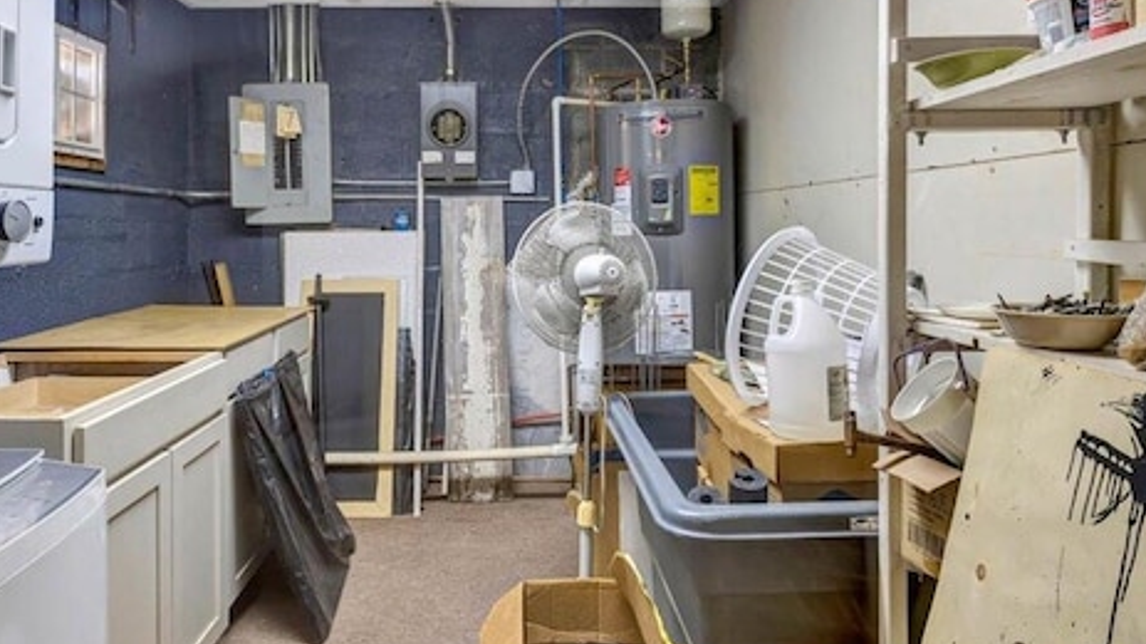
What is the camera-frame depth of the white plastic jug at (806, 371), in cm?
155.9
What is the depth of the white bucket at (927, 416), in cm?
115.5
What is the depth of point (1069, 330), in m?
0.961
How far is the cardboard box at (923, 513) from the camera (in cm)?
118.8
